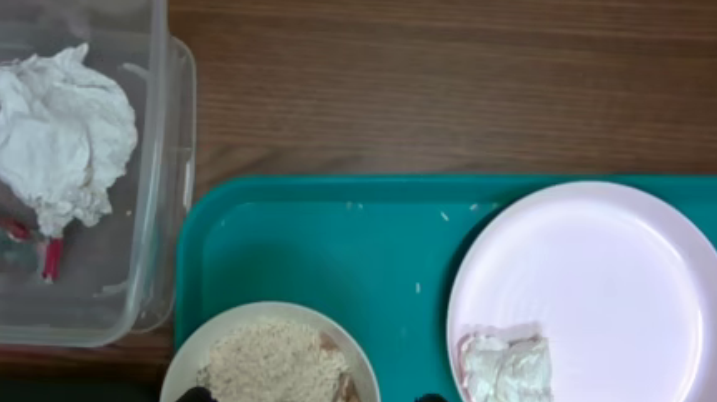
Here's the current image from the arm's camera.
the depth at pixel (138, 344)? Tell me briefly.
It's about 12.8 in away.
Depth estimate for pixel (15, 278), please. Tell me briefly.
Its depth is about 12.4 in.
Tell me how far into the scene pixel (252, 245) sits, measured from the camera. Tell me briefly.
About 13.4 in.
